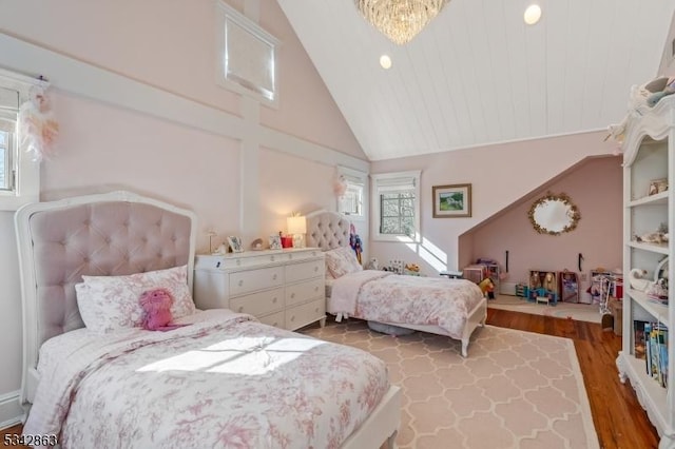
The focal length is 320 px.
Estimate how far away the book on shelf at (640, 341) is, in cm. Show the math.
Edges: (640, 320), (637, 358)
Actual size ≈ 31.8 cm
Apparent size = √((640 - 637)² + (358 - 320)²) = 38 px
Depth = focal length × actual size / apparent size = 320 × 31.8 / 38 = 267.8 cm
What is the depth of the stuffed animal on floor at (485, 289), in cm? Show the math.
Edges: (483, 279), (493, 298)
Actual size ≈ 33.1 cm
Apparent size = √((493 - 483)² + (298 - 279)²) = 21 px
Depth = focal length × actual size / apparent size = 320 × 33.1 / 21 = 504.4 cm
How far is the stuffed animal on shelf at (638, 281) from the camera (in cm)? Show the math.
Edges: (627, 280), (651, 280)
Actual size ≈ 19.5 cm
Apparent size = 651 - 627 = 24 px
Depth = focal length × actual size / apparent size = 320 × 19.5 / 24 = 260.0 cm
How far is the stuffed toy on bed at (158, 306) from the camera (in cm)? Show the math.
Edges: (158, 287), (158, 330)
Actual size ≈ 28.2 cm
Apparent size = 330 - 287 = 43 px
Depth = focal length × actual size / apparent size = 320 × 28.2 / 43 = 209.9 cm
